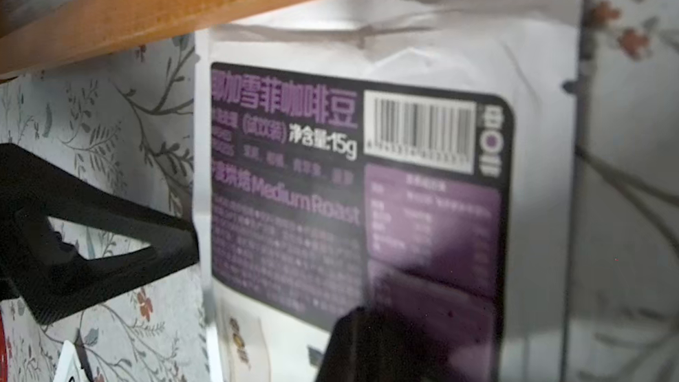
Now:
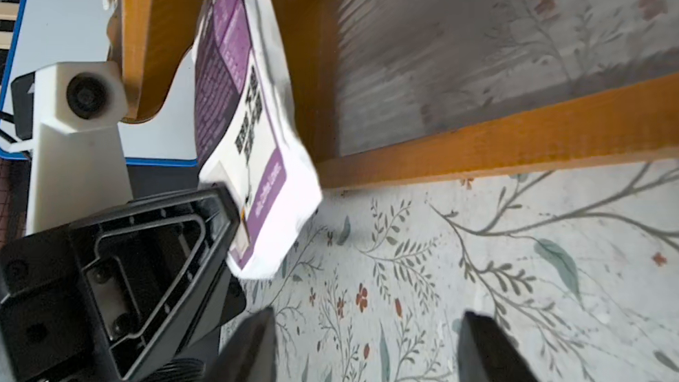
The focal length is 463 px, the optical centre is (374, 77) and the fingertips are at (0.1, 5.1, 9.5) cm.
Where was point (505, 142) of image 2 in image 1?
[126, 3]
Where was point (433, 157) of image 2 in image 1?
[74, 28]
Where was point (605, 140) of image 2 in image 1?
out of view
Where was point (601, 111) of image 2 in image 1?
out of view
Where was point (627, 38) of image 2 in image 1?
out of view
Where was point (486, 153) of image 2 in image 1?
[112, 19]
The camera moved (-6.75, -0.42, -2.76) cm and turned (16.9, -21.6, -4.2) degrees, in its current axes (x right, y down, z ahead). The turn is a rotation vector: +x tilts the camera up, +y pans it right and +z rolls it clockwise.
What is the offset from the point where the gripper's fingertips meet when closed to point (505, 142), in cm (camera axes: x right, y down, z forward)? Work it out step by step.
In image 1: (126, 3)
Lens distortion: small
Corrected for the turn = (126, 3) rotated by (-16.9, 21.6, 4.2) degrees = (323, 133)
Disparity in x = 323 − 505 = -182 px
Pixels from centre = 323 − 374 = -51 px
Depth = (focal length × move right − pixels from centre × move ahead) ÷ disparity = (463 × (-6.75) − (-51) × (-2.76)) ÷ (-182) = (-3125.25 − 140.76) ÷ (-182) = -3266.01 ÷ (-182) = 17.9 cm
Right of the camera ≈ 5.1 cm
Down from the camera ≈ 2.3 cm
From the fingertips = (right, down, depth) − fingertips = (5.1, 2.3, 17.9) − (0.1, 5.1, 9.5) = (5.0, -2.8, 8.4) cm
Between the fingers? no
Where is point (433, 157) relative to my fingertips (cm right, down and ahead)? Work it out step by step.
In image 1: (74, 28)
Lens distortion: small
Corrected for the turn = (74, 28) rotated by (-16.9, 21.6, 4.2) degrees = (280, 151)
Disparity in x = 280 − 433 = -153 px
Pixels from centre = 280 − 374 = -94 px
Depth = (focal length × move right − pixels from centre × move ahead) ÷ disparity = (463 × (-6.75) − (-94) × (-2.76)) ÷ (-153) = (-3125.25 − 259.44) ÷ (-153) = -3384.69 ÷ (-153) = 22.1 cm
Right of the camera ≈ 2.8 cm
Down from the camera ≈ 3.6 cm
From the fingertips = (right, down, depth) − fingertips = (2.8, 3.6, 22.1) − (0.1, 5.1, 9.5) = (2.7, -1.5, 12.6) cm
Between the fingers? no
